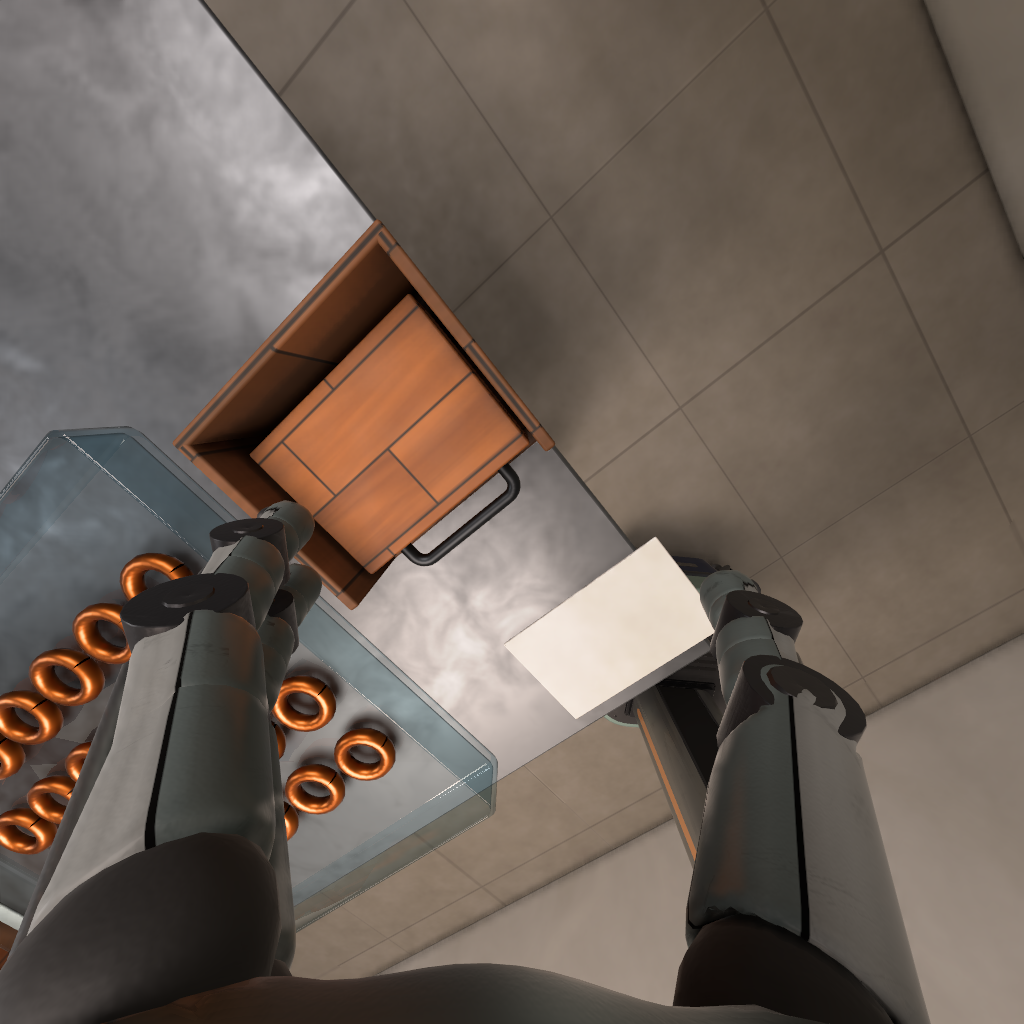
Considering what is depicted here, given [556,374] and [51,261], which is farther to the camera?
[556,374]

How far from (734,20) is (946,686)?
6.623 ft

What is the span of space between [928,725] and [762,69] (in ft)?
6.371

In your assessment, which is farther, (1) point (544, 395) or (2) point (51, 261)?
(1) point (544, 395)

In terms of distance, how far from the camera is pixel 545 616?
35.2 cm

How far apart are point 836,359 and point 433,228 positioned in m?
1.136

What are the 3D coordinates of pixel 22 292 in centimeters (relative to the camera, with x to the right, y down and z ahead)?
(-37.6, -16.9, 28.0)

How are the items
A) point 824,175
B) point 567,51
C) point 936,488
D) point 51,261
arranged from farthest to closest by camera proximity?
1. point 936,488
2. point 824,175
3. point 567,51
4. point 51,261

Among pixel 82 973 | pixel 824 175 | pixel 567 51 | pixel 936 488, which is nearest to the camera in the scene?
pixel 82 973

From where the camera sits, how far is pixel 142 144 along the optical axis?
25.3cm

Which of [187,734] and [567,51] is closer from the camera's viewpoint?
[187,734]

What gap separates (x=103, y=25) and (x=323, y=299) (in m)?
0.259

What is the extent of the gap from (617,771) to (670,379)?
4.774 ft

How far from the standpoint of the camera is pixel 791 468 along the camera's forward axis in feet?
3.576

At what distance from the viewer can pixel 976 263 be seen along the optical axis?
0.935m

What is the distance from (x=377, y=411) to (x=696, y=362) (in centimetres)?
103.5

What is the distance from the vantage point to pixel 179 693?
4.6 centimetres

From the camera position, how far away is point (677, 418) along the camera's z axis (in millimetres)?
1053

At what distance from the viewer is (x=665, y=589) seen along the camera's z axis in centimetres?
34.2

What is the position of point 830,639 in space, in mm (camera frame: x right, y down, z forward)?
(1096, 439, 1255)

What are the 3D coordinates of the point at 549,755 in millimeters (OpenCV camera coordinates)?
(146, 947, 1418)

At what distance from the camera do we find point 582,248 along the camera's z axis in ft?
3.071

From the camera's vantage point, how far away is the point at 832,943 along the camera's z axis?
0.037 meters
